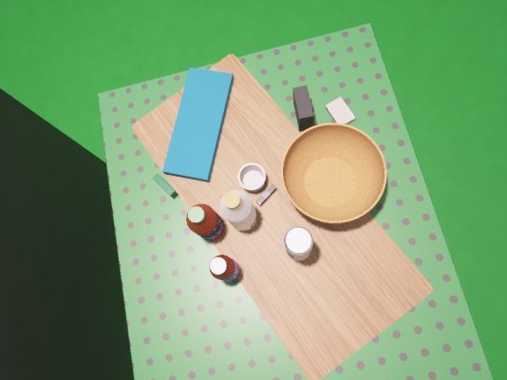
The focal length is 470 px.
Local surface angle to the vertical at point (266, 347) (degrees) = 90°
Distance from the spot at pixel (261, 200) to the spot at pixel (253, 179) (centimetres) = 5.4cm
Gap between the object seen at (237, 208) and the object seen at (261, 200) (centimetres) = 1.2cm
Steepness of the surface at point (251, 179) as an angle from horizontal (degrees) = 0°
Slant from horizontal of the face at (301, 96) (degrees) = 0°
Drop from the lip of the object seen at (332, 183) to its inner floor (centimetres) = 8.4cm
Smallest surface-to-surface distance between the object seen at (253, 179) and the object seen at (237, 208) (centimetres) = 2.3cm
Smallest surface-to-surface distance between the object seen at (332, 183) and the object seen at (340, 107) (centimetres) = 4.1cm
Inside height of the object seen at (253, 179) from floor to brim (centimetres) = 3.4cm
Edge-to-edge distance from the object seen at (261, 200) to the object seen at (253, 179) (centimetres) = 1.2cm
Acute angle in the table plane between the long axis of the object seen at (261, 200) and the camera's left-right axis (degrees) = 46°
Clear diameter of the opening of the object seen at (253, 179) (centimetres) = 5.1cm
